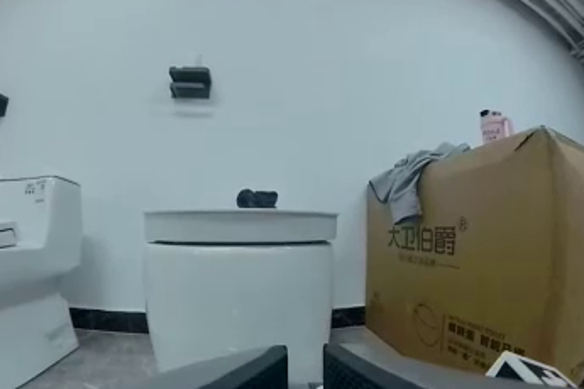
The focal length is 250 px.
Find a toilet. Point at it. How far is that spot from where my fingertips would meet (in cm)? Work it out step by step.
Where the fingertips would meet: pixel (323, 341), depth ≈ 11.0 cm
Toilet: pixel (234, 279), depth ≈ 28.8 cm
Forward = object depth - fingertip depth = 28.8 - 11.0 = 17.8 cm
Right of the fingertips ≈ -9.2 cm
Down from the fingertips ≈ 1.2 cm
Distance = √(forward² + right² + down²) = √(17.8² + (-9.2)² + 1.2²) = 20.1 cm
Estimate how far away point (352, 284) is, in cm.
111.5
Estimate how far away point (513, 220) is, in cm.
43.9
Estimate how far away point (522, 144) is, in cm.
40.9
